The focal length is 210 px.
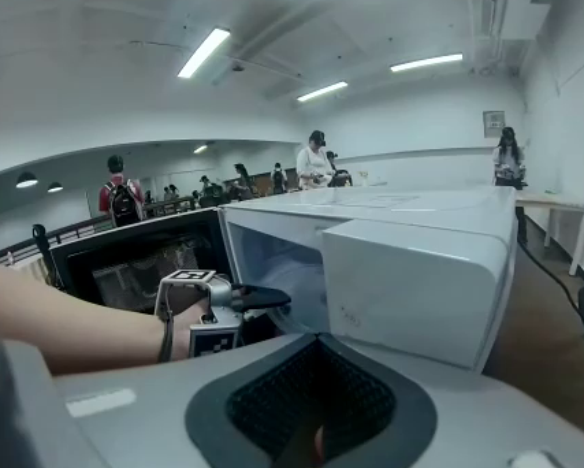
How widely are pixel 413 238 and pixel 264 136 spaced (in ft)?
17.57

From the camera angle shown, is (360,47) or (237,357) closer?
(237,357)

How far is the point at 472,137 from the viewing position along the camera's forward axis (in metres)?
3.00

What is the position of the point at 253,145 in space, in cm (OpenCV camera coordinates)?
(-105.6, -234.1, 531.6)

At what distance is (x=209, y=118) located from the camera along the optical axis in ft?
12.96

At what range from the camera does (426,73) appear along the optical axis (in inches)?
122.30

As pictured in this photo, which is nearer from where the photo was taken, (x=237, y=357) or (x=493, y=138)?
(x=237, y=357)

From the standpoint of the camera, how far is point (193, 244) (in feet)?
1.30

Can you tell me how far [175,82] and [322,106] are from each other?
345.4 centimetres

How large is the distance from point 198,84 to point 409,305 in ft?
16.78

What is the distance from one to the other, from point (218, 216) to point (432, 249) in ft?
1.29

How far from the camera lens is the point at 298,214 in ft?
0.57

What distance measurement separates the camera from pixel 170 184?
4358 millimetres

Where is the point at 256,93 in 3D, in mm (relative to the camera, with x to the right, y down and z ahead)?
(-933, -3347, 4459)

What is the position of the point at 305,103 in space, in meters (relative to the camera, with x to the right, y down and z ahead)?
(0.291, -3.566, 5.114)

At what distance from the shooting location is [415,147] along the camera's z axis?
12.484 ft

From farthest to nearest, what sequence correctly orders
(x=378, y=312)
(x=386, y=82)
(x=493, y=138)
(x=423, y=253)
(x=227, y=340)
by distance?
(x=386, y=82), (x=493, y=138), (x=227, y=340), (x=378, y=312), (x=423, y=253)

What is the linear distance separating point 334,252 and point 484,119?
511.8 centimetres

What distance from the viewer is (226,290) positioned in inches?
10.41

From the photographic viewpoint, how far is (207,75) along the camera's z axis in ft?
11.33

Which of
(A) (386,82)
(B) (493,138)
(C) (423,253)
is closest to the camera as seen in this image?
(C) (423,253)

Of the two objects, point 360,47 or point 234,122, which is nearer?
point 360,47

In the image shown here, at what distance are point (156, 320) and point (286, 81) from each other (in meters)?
5.31
